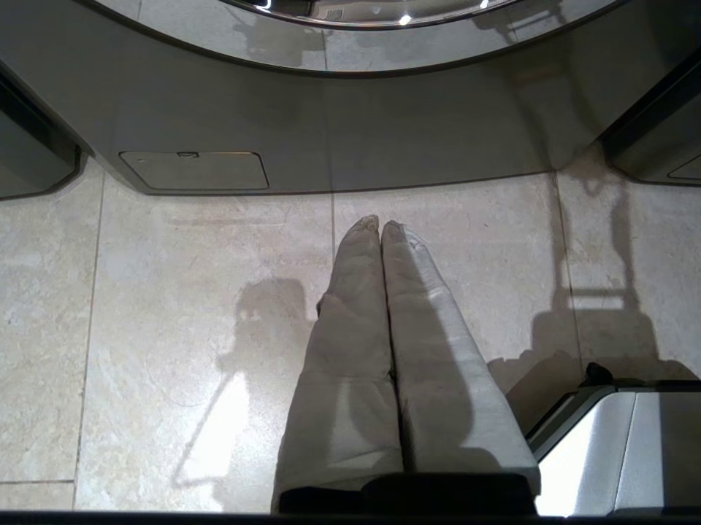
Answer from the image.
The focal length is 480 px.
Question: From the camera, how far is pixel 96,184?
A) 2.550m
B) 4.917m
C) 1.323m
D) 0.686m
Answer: D)

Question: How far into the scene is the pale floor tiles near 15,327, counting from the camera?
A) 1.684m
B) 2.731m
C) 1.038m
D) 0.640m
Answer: D)

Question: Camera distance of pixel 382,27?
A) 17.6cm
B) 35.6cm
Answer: B)

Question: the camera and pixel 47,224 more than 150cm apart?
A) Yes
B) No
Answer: B)

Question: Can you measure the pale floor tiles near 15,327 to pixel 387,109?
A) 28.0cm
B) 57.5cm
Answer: B)

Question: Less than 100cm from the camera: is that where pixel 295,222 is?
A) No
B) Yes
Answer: B)

